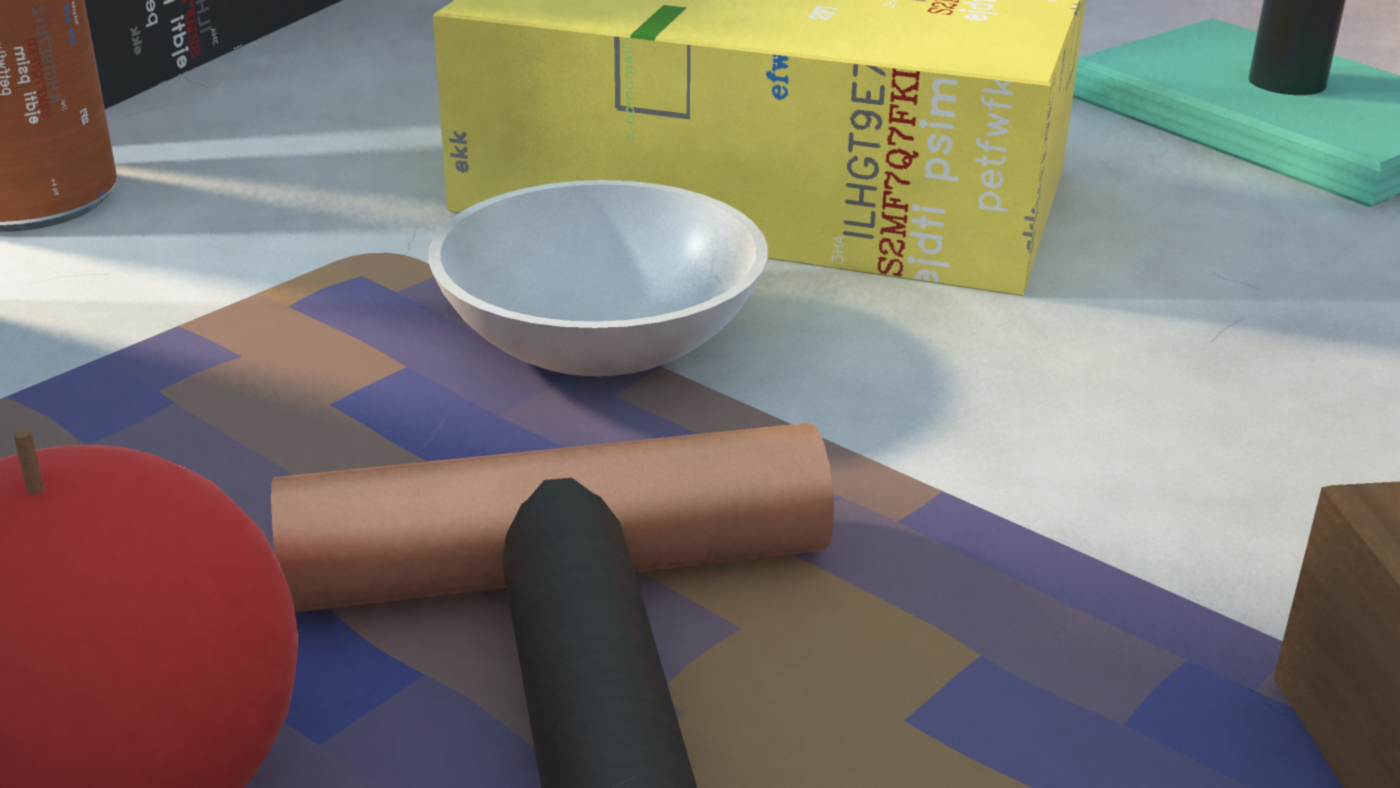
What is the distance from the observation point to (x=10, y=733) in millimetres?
226

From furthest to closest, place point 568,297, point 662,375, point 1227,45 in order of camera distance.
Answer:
point 1227,45 → point 568,297 → point 662,375

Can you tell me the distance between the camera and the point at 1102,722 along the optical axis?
296mm

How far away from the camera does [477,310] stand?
0.38 metres

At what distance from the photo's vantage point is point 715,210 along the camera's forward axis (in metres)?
0.43

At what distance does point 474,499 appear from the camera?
1.028 ft

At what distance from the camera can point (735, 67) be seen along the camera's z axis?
0.44 meters

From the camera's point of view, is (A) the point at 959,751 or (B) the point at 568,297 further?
(B) the point at 568,297

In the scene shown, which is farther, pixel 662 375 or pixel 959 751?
pixel 662 375

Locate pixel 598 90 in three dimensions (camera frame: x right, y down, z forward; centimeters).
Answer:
(-2.9, -8.6, 45.3)

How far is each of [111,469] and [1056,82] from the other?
0.28m

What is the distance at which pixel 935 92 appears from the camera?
0.42m

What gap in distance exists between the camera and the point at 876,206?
0.45 m

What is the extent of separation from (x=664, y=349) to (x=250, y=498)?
0.331ft

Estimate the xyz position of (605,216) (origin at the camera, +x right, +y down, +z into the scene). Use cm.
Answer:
(-2.6, -4.9, 44.2)

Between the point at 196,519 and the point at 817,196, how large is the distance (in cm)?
24.0

